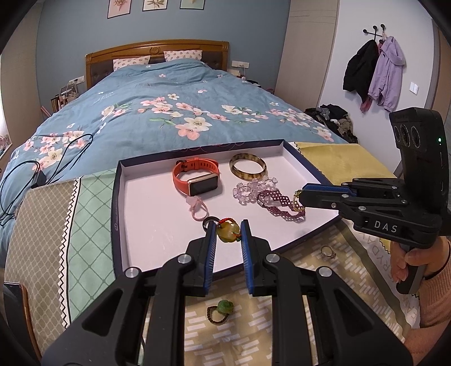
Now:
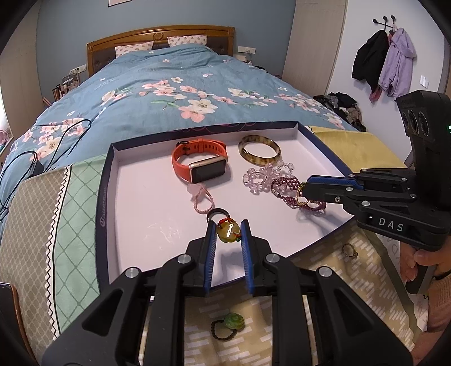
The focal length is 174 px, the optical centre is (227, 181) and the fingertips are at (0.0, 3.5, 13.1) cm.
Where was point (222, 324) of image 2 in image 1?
[216, 309]
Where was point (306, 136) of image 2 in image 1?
[291, 152]
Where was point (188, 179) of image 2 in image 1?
[187, 192]
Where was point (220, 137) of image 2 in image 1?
[213, 156]
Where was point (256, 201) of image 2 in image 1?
[244, 210]
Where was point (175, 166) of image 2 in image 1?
[175, 181]
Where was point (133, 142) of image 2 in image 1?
[138, 160]
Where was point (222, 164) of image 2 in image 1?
[215, 180]
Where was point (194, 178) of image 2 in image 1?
[191, 192]
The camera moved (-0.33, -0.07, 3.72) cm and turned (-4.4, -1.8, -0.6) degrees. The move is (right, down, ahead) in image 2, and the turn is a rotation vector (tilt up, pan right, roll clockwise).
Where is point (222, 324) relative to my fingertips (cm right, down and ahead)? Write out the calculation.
In image 1: (216, 309)
Lens distortion: too large to triangulate
Depth by eye ≈ 9.7 cm
Right of the camera ≈ -0.4 cm
Down from the camera ≈ 10.7 cm
From the fingertips = (right, down, depth) - fingertips = (-0.4, 10.7, 9.7) - (0.0, 3.5, 13.1) = (-0.4, 7.2, -3.4) cm
If I closed now, would that point be between the fingertips? no
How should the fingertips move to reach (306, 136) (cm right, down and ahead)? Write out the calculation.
In image 1: (291, 152)
Lens distortion: too large to triangulate
Depth by eye ≈ 26.6 cm
Right of the camera ≈ 13.4 cm
Down from the camera ≈ -7.6 cm
From the fingertips = (right, down, depth) - fingertips = (13.4, -7.6, 26.6) - (0.0, 3.5, 13.1) = (13.4, -11.1, 13.5) cm
If I closed now, would that point be between the fingertips? no
